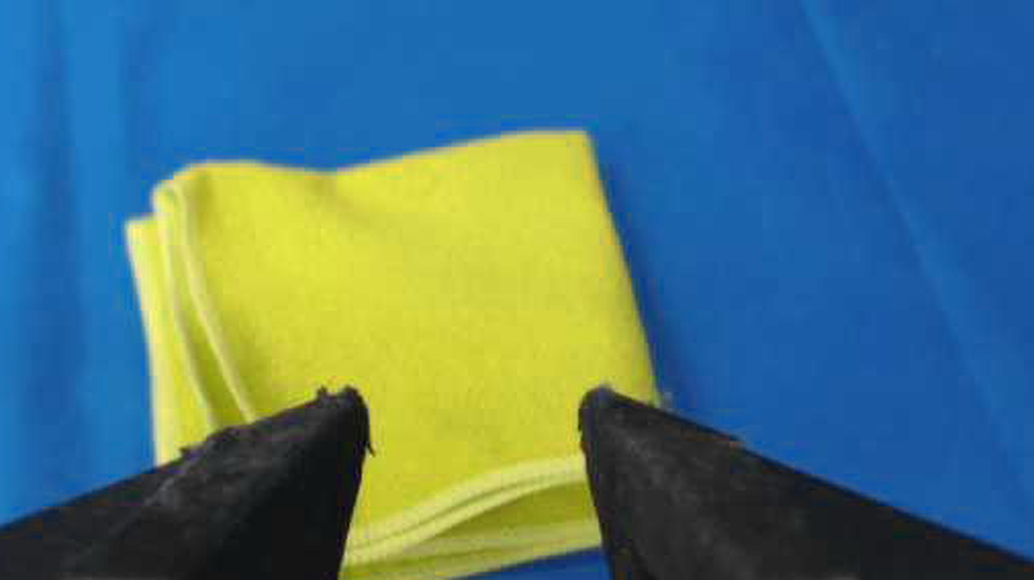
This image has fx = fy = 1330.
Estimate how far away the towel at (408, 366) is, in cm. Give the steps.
Physical size ≈ 15.0 cm
Edge pixels: (152, 400), (647, 335)
Apparent size = √((647 − 152)² + (400 − 335)²) = 499 px
Distance from the camera = focal length × physical size / apparent size = 1330 × 15.0 / 499 = 40.0 cm
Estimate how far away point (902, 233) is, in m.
0.45
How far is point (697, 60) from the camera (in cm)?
49.5
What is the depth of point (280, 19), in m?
0.51
